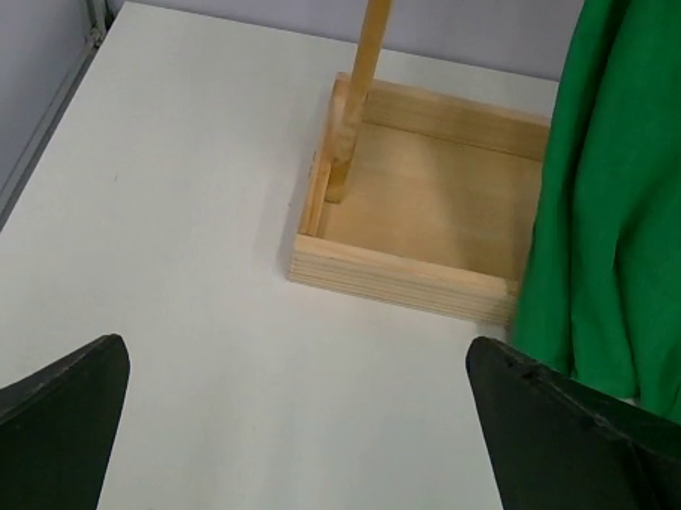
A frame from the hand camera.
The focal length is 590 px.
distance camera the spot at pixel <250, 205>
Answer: 0.560 m
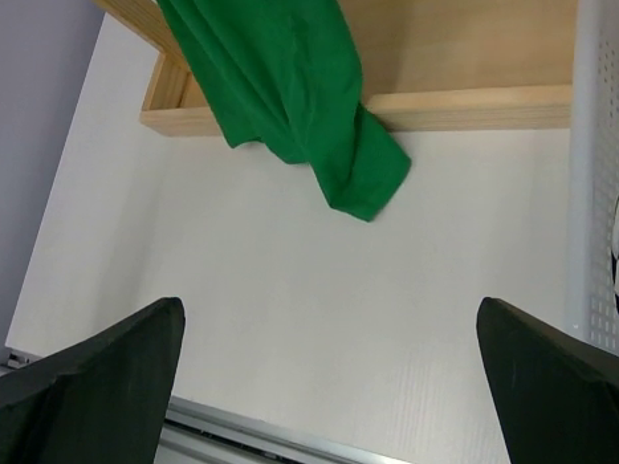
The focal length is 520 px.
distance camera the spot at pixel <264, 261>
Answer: 0.591 m
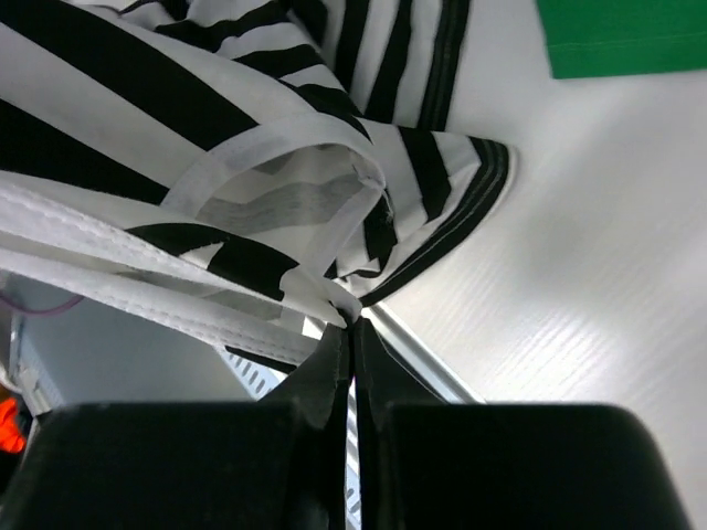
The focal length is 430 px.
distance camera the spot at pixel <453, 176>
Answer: 0.257 m
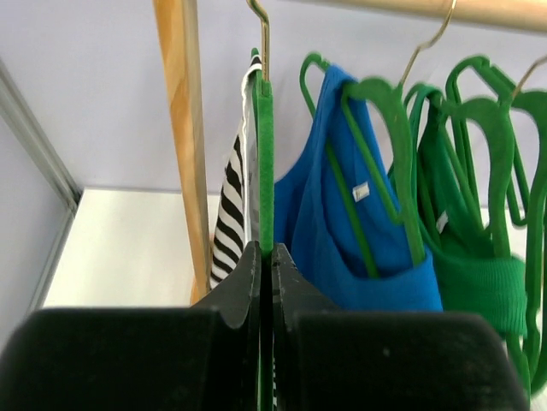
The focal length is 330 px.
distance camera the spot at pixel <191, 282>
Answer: 0.650 m
